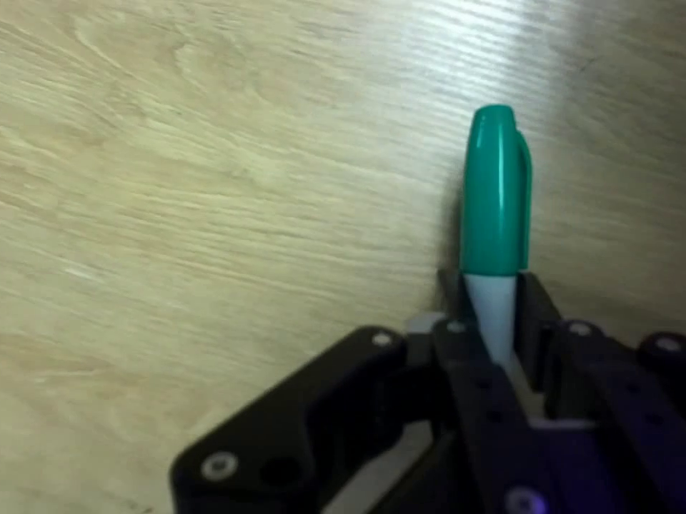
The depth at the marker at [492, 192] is 15.1 centimetres.
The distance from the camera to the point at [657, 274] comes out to 20.5 centimetres.
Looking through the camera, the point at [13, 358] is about 26.6 centimetres away.
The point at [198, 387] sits 24.9 centimetres from the camera.
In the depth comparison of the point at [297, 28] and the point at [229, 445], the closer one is the point at [229, 445].
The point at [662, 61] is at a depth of 19.5 centimetres.
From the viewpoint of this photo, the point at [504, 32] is 20.4 centimetres away.
